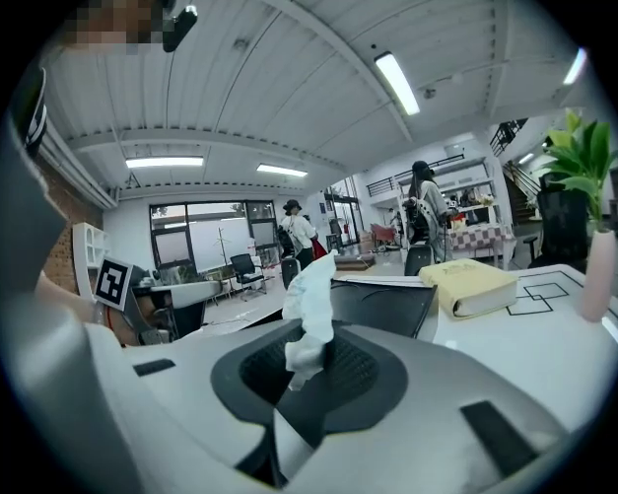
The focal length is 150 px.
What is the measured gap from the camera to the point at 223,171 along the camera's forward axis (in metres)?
2.898

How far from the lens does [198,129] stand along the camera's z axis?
5.072 feet

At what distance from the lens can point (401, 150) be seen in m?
2.869

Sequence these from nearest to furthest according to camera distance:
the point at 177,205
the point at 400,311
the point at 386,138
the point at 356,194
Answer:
the point at 400,311, the point at 386,138, the point at 177,205, the point at 356,194

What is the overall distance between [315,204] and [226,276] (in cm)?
379.3

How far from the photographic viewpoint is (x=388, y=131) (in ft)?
7.805

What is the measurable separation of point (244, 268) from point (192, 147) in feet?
8.615

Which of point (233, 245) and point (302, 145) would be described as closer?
point (302, 145)

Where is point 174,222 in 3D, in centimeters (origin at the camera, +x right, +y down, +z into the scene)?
(-345.3, -62.2, 304.6)

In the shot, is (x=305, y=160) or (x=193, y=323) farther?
(x=305, y=160)

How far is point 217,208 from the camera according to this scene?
3756 millimetres

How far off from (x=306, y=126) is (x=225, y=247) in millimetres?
3496

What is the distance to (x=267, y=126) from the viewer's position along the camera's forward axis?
6.423ft

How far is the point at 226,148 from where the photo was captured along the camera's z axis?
219.5 centimetres

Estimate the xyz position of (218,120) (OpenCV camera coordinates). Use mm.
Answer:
(-1303, -1799, 1537)

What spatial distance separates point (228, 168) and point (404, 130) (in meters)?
3.748

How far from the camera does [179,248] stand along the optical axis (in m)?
3.115

